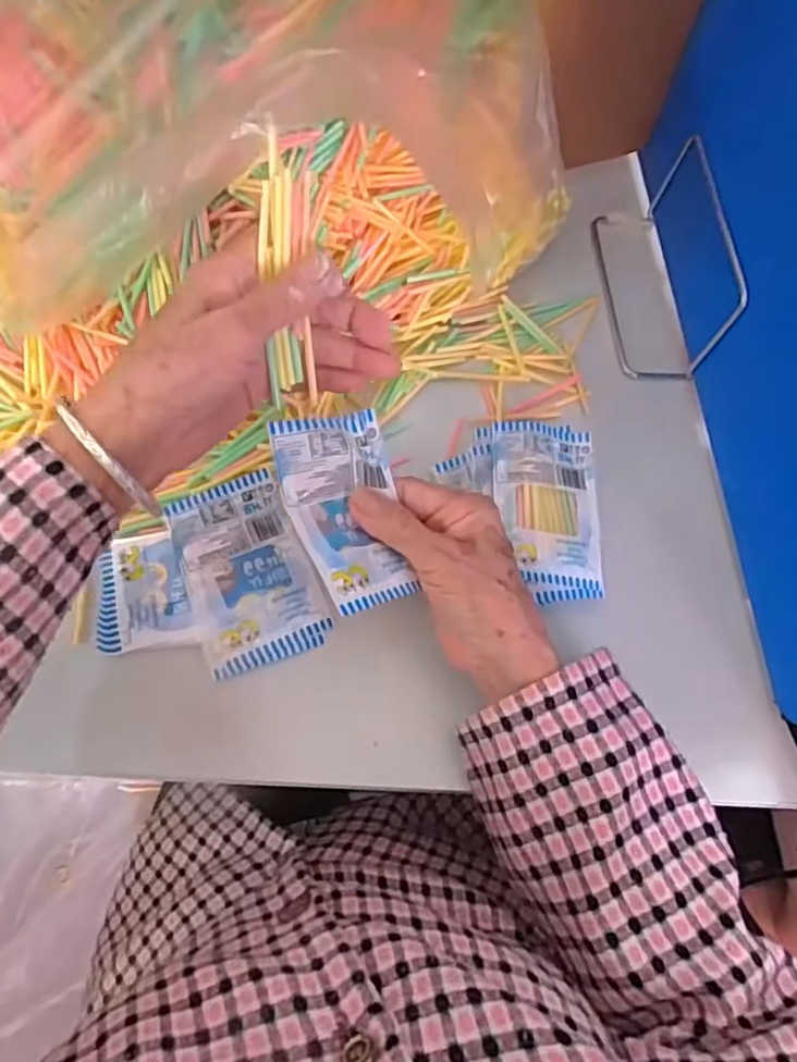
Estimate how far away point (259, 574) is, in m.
0.385
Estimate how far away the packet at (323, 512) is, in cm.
33.7
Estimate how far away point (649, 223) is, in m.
0.440
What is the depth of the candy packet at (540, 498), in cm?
41.0
